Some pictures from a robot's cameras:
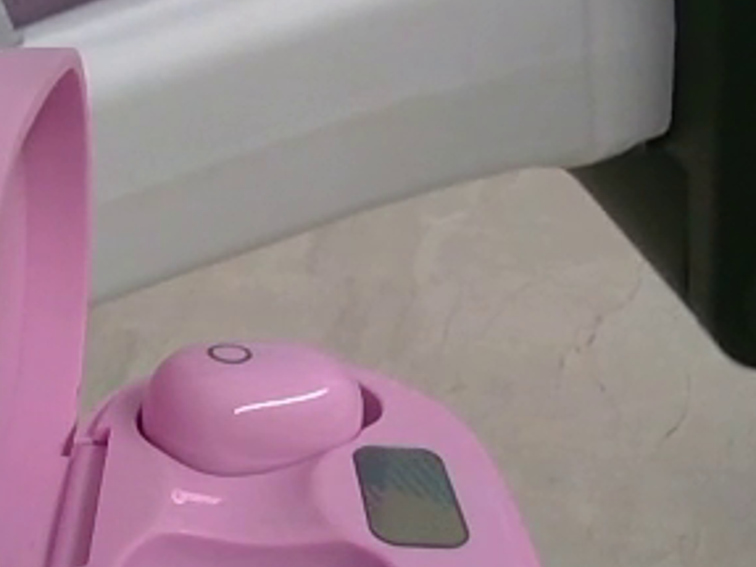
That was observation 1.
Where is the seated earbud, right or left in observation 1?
left

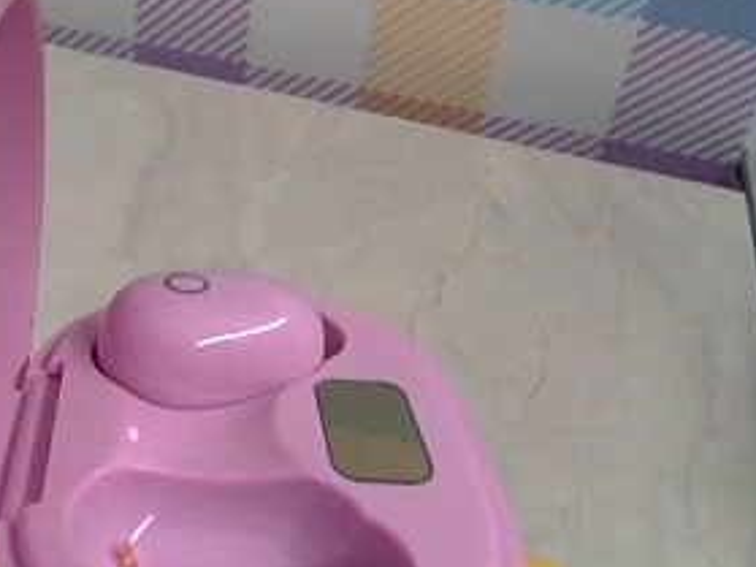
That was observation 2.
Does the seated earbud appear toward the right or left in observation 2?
left

